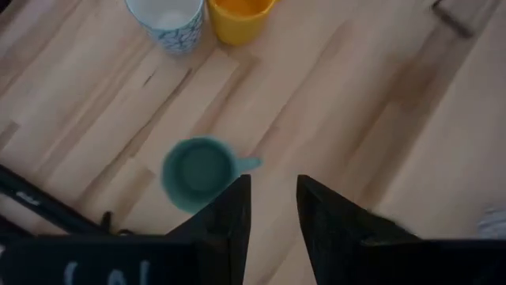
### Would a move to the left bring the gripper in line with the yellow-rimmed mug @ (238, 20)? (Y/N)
Y

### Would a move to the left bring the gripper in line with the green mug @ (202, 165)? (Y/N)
Y

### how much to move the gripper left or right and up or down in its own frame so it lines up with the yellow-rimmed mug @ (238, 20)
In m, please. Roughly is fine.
Move 0.03 metres left and 0.09 metres up.

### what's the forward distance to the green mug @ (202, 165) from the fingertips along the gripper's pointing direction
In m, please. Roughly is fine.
I'd say 0.25 metres.

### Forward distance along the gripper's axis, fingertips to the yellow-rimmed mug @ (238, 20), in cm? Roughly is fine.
Approximately 23 centimetres.

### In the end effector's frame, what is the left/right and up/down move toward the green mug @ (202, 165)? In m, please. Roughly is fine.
You'd move 0.09 metres left and 0.10 metres down.

